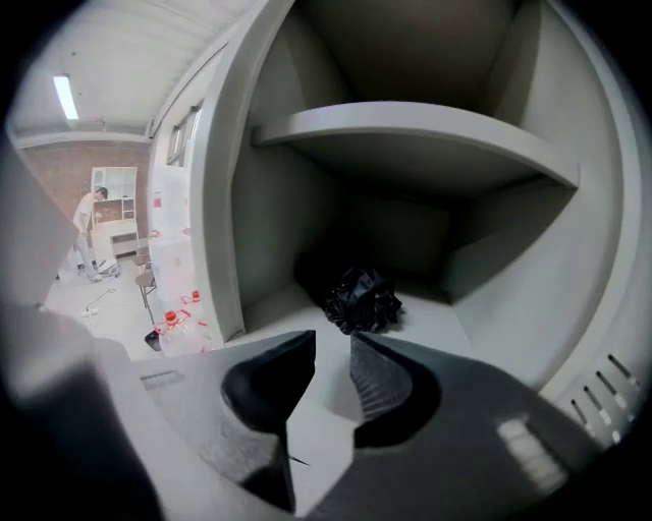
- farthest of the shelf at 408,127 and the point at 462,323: the point at 462,323
